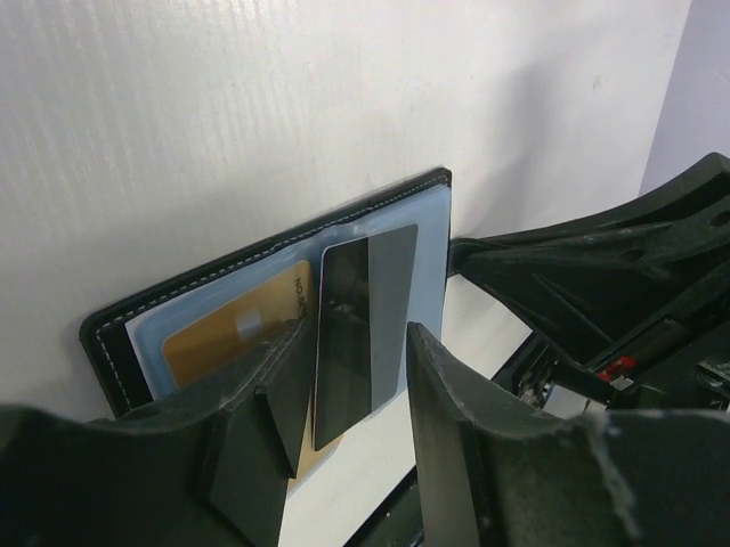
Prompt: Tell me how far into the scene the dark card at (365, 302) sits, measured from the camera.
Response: 16.7 cm

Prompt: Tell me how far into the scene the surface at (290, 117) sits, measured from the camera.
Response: 13.2 cm

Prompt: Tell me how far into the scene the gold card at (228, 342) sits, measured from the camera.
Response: 13.2 cm

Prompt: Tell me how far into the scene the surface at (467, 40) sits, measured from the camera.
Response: 18.7 cm

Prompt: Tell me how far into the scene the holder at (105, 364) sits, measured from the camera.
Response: 10.9 cm

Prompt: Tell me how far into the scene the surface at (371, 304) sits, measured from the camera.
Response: 17.1 cm

